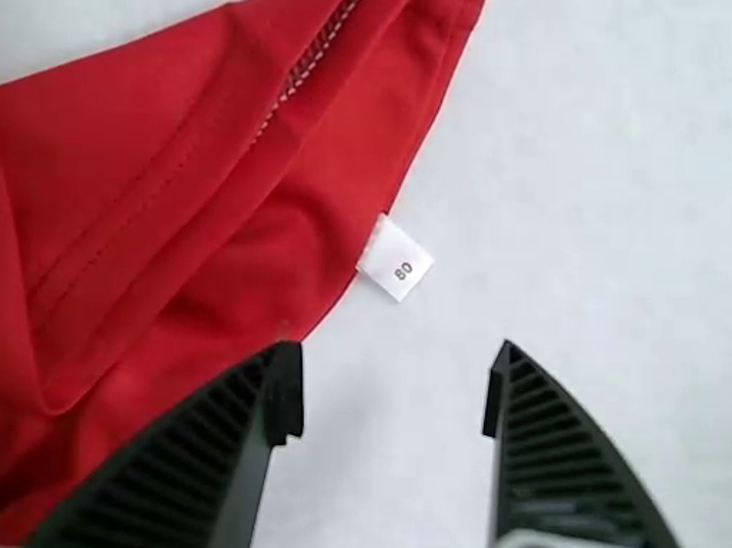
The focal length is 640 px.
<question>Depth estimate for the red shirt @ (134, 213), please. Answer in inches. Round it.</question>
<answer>Looks like 6 inches.</answer>
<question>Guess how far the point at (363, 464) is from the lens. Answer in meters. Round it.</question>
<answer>Looks like 0.17 meters.</answer>
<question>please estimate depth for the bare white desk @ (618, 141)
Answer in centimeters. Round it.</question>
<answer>Depth: 16 centimeters.</answer>
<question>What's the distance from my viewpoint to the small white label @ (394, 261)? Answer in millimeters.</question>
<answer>161 millimeters, roughly.</answer>
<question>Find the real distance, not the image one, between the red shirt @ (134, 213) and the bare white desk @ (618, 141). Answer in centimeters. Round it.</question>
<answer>About 11 centimeters, straight-line.</answer>
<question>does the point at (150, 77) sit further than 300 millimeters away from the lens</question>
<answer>no</answer>
